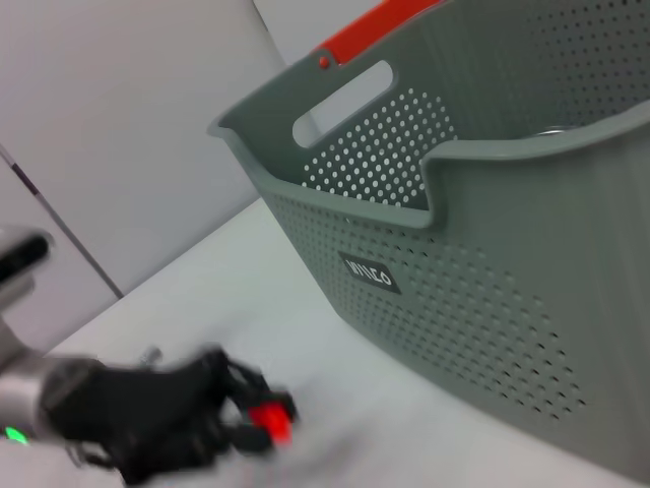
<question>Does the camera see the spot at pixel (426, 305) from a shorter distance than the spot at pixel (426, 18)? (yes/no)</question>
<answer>yes</answer>
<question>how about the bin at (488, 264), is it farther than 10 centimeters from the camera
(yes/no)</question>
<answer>yes</answer>
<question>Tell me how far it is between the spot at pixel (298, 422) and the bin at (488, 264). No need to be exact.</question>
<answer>25 centimeters</answer>
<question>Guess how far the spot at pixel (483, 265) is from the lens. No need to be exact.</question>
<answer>26 centimeters</answer>
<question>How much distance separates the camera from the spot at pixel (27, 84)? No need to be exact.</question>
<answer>75 centimeters</answer>
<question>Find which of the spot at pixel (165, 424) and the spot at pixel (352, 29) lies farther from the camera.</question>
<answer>the spot at pixel (352, 29)</answer>
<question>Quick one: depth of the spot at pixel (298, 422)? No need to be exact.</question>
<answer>45 centimeters</answer>
